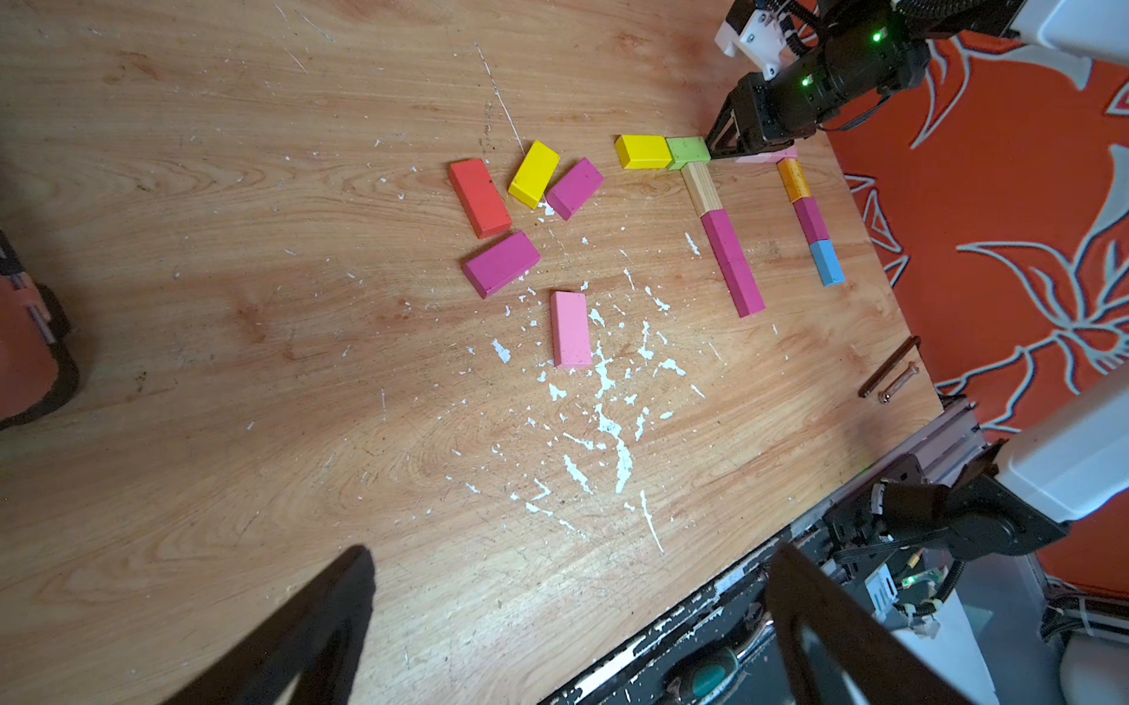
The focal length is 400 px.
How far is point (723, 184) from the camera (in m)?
0.494
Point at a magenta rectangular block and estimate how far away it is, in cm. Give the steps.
Pixel: (511, 258)
Edge pixels: (471, 282), (532, 245)
Size in the image = √((532 − 471)² + (282 − 245)²) = 71 px
Physical size ≈ 6.1 cm
Depth = focal length × physical size / size in the image = 400 × 6.1 / 71 = 34.4 cm
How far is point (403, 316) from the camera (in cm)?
29.3
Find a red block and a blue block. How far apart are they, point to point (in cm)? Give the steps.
Red block: pixel (472, 182), depth ≈ 33.0 cm
Blue block: pixel (829, 268), depth ≈ 52.2 cm
Gap across the image ≈ 42.5 cm
Depth gap = 52.2 − 33.0 = 19.2 cm
Straight-line distance = √(gap across the image² + depth gap²) = √(42.5² + 19.2²) = 46.6 cm
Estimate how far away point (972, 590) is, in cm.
50.2
